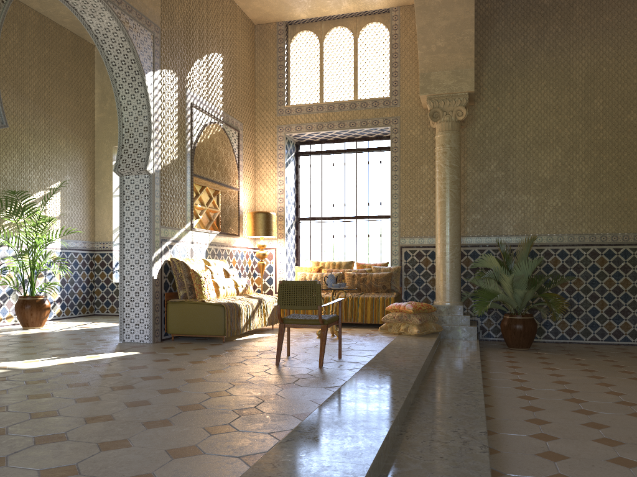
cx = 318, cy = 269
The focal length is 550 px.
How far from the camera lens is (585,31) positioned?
12691 millimetres

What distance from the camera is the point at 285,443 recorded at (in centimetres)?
429

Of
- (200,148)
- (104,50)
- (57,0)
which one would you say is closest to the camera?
(104,50)

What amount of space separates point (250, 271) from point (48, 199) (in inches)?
200

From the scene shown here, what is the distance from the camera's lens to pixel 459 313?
1250 cm

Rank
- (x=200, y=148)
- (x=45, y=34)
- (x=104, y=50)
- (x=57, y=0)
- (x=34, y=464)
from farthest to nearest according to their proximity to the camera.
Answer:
1. (x=45, y=34)
2. (x=57, y=0)
3. (x=200, y=148)
4. (x=104, y=50)
5. (x=34, y=464)

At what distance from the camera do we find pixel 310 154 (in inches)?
610

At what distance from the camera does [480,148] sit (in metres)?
13.3

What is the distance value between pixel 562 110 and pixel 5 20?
43.8 feet

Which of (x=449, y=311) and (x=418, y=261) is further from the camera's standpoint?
(x=418, y=261)

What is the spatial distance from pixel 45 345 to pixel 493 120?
1090cm

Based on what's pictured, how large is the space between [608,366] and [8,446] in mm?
9333

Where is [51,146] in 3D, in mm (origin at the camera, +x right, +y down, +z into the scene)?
(-7073, -3260, 14581)

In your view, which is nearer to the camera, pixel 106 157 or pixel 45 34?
pixel 45 34

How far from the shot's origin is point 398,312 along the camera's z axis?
38.1 ft

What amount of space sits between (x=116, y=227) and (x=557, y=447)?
1403 cm

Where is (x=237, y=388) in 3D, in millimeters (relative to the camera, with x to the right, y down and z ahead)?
(-917, 1360, 6273)

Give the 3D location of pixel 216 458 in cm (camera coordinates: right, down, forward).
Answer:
(-73, 136, 395)

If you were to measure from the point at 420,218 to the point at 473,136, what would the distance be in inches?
92.7

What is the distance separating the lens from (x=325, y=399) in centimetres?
574

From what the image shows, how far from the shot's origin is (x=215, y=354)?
877 cm

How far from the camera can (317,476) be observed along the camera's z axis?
362 centimetres

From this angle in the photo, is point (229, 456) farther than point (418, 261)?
No
